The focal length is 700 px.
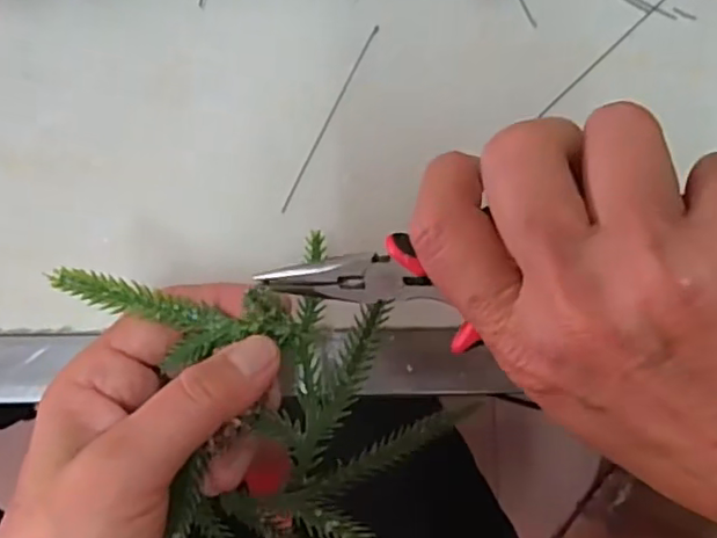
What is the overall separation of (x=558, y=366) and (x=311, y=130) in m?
0.188

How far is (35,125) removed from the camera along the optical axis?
0.318 metres

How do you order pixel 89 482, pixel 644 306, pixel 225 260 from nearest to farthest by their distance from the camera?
pixel 644 306 < pixel 89 482 < pixel 225 260

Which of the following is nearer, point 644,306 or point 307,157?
point 644,306

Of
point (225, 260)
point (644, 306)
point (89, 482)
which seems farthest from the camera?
point (225, 260)

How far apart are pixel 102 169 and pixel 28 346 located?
0.084m

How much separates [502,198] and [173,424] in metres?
0.113

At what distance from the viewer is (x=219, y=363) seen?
21.5 centimetres

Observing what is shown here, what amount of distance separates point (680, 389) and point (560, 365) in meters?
0.029

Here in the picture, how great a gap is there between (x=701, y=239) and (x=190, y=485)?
172 millimetres

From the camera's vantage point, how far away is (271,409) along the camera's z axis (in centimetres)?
23.9

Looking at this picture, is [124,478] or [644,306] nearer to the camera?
[644,306]

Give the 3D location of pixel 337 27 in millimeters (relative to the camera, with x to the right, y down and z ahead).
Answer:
(-10, -114, 337)

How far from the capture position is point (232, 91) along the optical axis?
0.328 m

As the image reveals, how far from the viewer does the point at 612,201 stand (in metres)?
0.173

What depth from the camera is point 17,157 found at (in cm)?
31.5

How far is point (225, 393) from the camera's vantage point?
20.9 centimetres

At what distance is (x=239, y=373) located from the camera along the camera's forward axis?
213mm

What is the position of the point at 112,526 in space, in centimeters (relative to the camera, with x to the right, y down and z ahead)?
(-6.9, 7.2, 19.4)

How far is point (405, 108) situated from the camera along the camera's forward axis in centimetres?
33.0

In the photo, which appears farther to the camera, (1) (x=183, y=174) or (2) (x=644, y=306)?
(1) (x=183, y=174)

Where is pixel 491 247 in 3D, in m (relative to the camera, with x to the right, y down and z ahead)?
(0.036, -0.006, 0.187)
